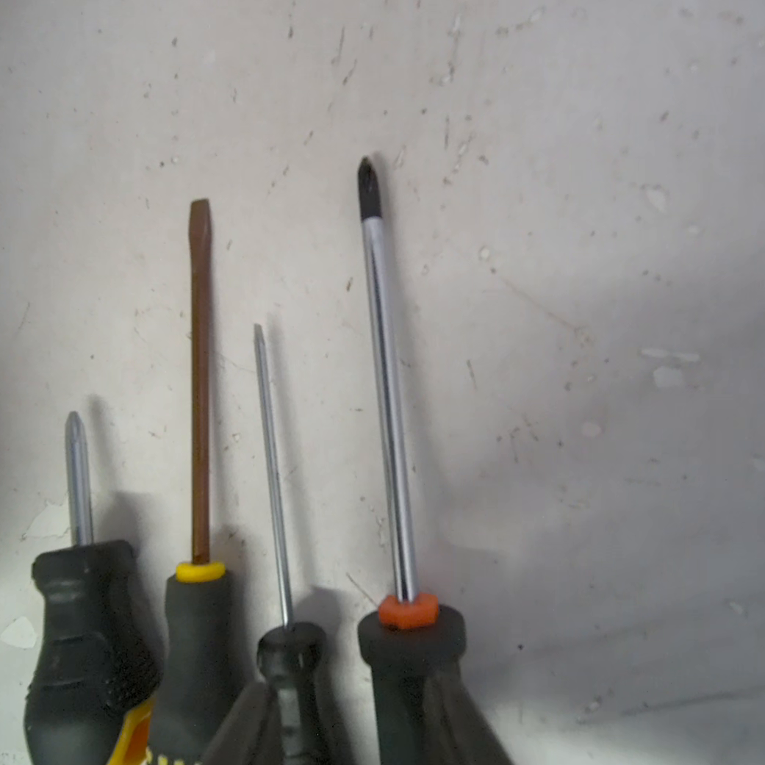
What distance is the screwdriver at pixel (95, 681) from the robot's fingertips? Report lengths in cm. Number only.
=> 8.0
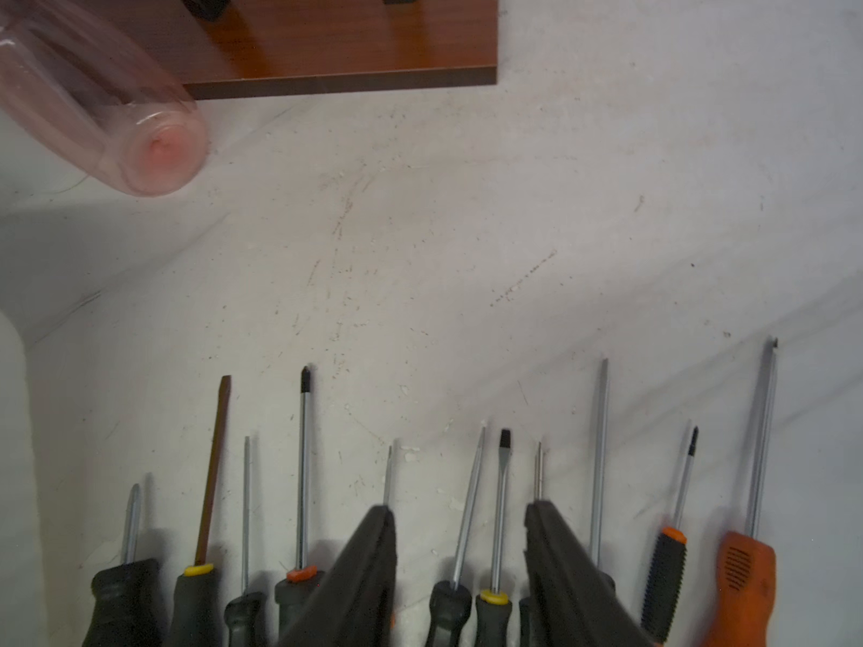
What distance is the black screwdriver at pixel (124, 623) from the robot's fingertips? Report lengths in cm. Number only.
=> 21.0
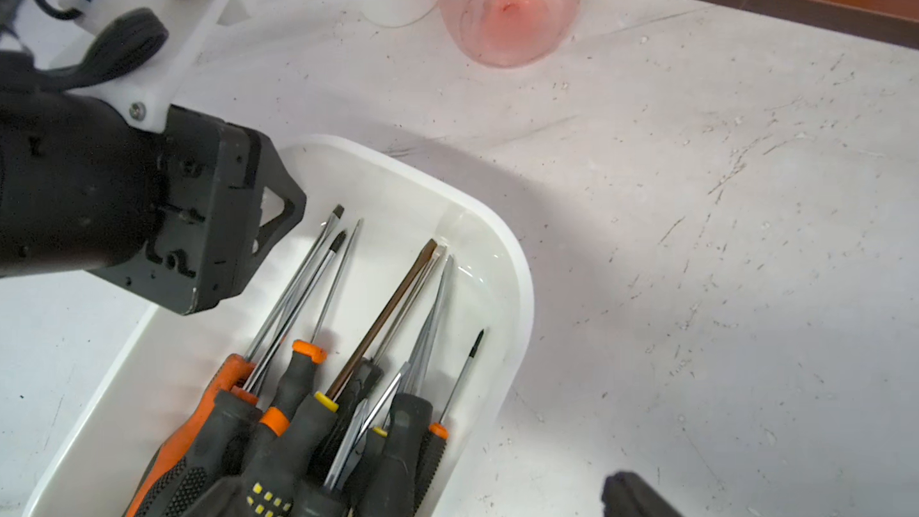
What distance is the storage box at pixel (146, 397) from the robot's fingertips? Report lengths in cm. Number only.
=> 20.2
